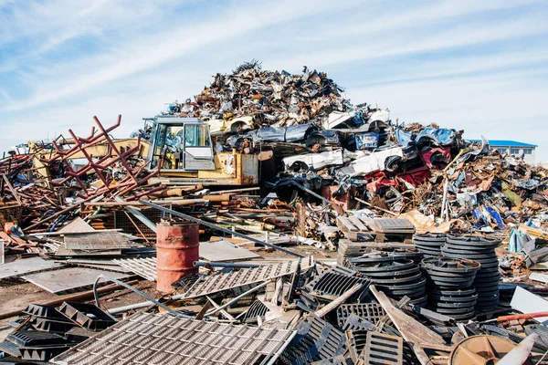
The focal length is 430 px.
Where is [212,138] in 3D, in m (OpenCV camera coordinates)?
(-1.91, -1.38, 13.26)

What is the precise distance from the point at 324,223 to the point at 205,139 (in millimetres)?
4104

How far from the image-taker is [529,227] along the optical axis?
11609mm

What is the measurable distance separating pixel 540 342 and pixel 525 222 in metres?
11.4

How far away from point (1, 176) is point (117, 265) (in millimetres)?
5687

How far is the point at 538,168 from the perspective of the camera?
18.0 metres

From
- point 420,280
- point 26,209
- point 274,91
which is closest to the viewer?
point 420,280

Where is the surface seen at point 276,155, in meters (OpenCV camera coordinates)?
(0.09, -1.02, 16.12)

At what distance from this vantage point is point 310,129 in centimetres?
1571

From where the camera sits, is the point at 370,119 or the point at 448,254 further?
the point at 370,119

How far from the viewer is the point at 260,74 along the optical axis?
24.1 m

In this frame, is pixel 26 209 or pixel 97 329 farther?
pixel 26 209

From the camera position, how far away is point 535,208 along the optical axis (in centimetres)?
1467

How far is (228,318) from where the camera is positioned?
4.68m

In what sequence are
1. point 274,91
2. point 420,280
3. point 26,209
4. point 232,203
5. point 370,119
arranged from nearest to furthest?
point 420,280
point 26,209
point 232,203
point 370,119
point 274,91

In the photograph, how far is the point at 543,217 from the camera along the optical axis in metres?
13.8

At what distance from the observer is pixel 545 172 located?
1769 cm

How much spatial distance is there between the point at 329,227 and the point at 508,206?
8.25 m

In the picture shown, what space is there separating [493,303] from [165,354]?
14.2 feet

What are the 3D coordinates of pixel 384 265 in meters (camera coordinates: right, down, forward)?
(1.33, 1.01, 5.14)

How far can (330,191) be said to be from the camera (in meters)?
14.8

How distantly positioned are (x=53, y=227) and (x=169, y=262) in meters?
4.57

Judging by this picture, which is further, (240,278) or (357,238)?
(357,238)
